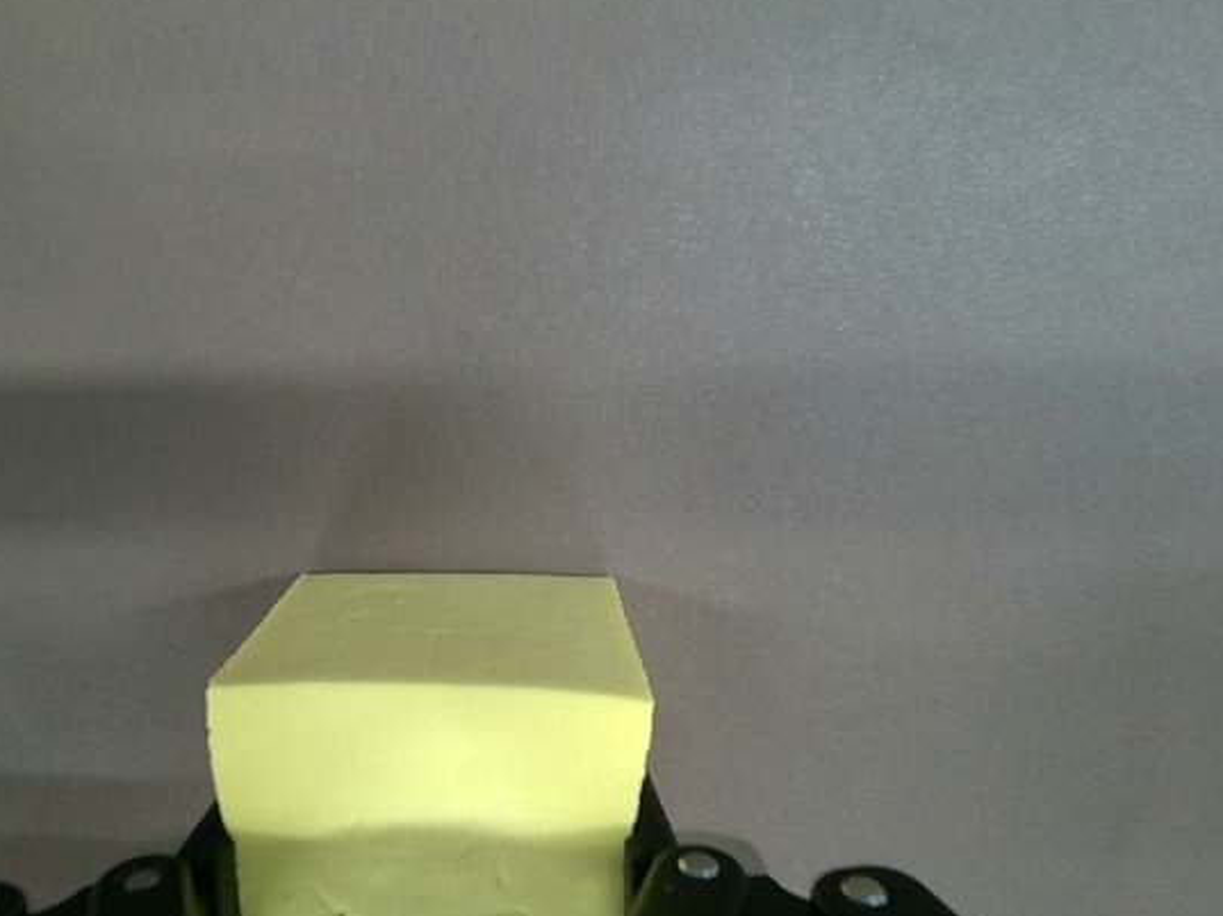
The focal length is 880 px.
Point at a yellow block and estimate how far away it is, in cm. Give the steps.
Position in the image: (429, 741)
Edge pixels: (217, 789), (638, 789)
Span in pixels = 638 - 217 = 421 px
Physical span: about 5.8 cm
Depth = focal length * physical span / span in pixels = 880 * 5.8 / 421 = 12.1 cm
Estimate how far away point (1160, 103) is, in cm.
16.2
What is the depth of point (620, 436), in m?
0.173
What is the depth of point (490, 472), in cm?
17.5
